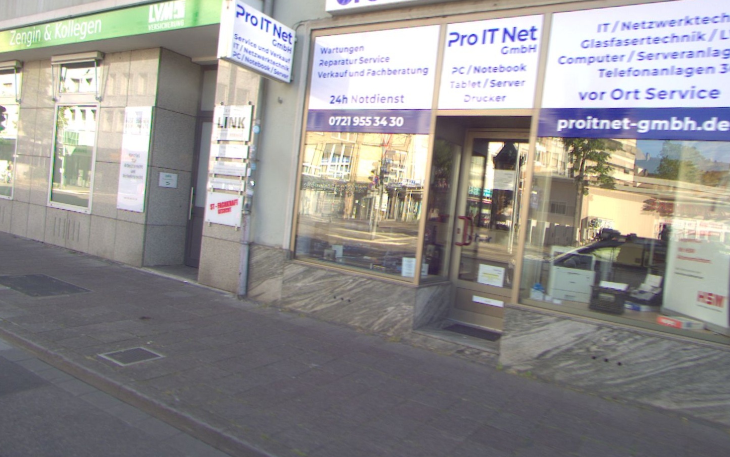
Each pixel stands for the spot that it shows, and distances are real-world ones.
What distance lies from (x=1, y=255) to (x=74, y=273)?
1921 millimetres

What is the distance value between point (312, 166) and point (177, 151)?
9.61 feet

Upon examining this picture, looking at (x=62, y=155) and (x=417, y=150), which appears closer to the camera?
(x=417, y=150)

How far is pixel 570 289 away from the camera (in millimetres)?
4863

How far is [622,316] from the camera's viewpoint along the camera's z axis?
4.17 metres

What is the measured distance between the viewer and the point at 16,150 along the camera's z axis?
10126 mm

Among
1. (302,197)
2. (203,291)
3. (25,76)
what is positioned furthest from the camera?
(25,76)

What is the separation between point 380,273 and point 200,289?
2.70 m

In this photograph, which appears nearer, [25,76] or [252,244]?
[252,244]

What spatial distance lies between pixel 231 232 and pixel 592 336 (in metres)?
4.63

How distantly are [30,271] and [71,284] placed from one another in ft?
3.42

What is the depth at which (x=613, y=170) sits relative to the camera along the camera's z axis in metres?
12.8

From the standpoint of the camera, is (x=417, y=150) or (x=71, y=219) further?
(x=71, y=219)

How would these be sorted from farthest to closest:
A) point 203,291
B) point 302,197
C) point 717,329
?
point 203,291 → point 302,197 → point 717,329

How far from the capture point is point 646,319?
13.8 ft

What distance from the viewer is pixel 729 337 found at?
378 cm

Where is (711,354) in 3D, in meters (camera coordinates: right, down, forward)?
(2.67, 0.93, 3.65)

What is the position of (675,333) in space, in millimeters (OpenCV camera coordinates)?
(2550, 832, 3901)

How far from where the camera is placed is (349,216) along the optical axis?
291 inches

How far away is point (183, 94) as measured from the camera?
8.07 meters

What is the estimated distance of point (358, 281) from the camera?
5.51 meters

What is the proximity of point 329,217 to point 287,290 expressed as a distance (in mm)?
1210

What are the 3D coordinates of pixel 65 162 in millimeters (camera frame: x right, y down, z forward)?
(-5455, -1155, 9470)
